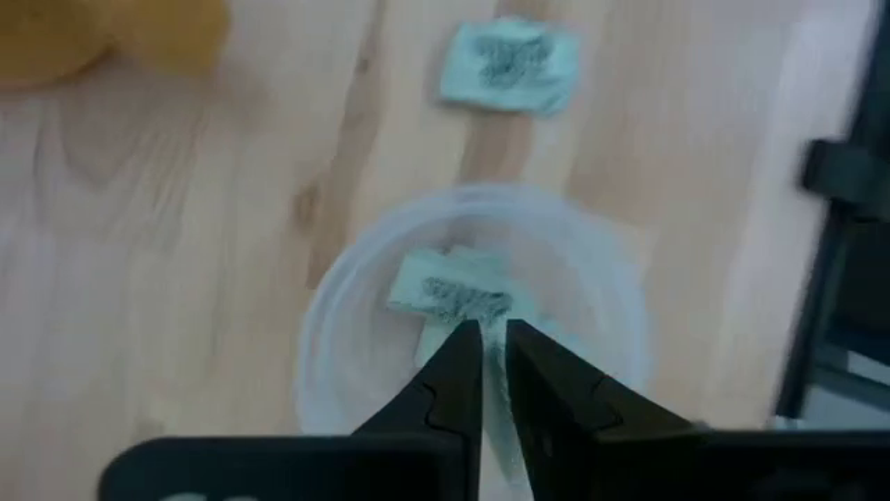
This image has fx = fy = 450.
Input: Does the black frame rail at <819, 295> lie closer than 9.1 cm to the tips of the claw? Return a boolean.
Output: false
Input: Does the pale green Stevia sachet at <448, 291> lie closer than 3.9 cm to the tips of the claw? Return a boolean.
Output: false
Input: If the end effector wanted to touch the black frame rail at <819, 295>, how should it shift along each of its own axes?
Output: right 18.7 cm, down 4.6 cm, forward 12.0 cm
